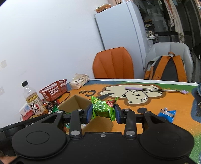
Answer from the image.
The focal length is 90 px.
1. From the cat mat at 148,106, how far is the purple-handled stick at 154,89?
4.3 in
2. Less than 20 in from the camera: is that where the purple-handled stick at 154,89 is?
yes
3. the depth at the blue packet at 166,113?
8.8 in
4. How far from the camera would you say the light green snack packet at 103,109 is?
5.0 in
5. I'm checking: the cat mat at 148,106 further than 20 in from the camera?
no
